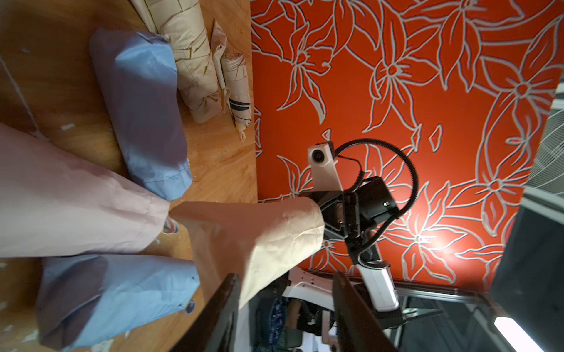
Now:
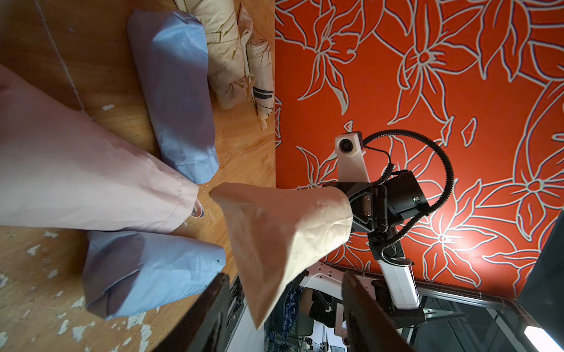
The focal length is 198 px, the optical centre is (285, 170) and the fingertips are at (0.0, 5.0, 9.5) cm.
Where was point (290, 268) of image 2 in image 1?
[251, 282]
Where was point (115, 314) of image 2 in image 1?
[72, 344]
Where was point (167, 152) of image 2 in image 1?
[135, 169]
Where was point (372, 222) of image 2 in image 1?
[344, 228]
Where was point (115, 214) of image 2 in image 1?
[74, 238]
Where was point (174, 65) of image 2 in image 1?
[139, 84]
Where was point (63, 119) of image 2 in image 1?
[11, 144]
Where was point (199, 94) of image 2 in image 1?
[167, 111]
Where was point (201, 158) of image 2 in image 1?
[171, 174]
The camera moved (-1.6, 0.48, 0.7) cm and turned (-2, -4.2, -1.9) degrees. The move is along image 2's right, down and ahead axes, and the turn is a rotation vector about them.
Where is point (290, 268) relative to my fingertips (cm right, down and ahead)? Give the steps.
Match in image 1: (251, 282)
Lens distortion: small
With the camera's turn undone = (251, 282) rotated by (2, 4.2, 1.9) degrees = (263, 271)
Disparity in x = 263 − 290 = -27 px
Pixels from centre = 263 − 285 = -22 px
Depth = (focal length × move right − pixels from centre × move ahead) / disparity = (198 × (-1.6) − (-22) × 0.7) / (-27) = (-316.8 − (-15.4)) / (-27) = -301.4 / (-27) = 11.2 cm
Right of the camera ≈ 0.3 cm
Down from the camera ≈ 5.2 cm
Offset = (right, down, depth) − fingertips = (0.3, 5.2, 11.2) − (0.0, 5.0, 9.5) = (0.3, 0.2, 1.7) cm
Would the fingertips close on that exact spot? maybe
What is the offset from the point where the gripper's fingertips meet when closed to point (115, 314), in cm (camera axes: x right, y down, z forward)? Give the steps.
Match in image 1: (72, 344)
Lens distortion: small, but non-square pixels can throw off triangulation
Depth ≈ 14.0 cm
Right of the camera ≈ -12.1 cm
Down from the camera ≈ 9.6 cm
Offset = (right, down, depth) − fingertips = (-12.1, 9.6, 14.0) − (0.0, 5.0, 9.5) = (-12.1, 4.6, 4.5) cm
Would the fingertips close on that exact spot? no
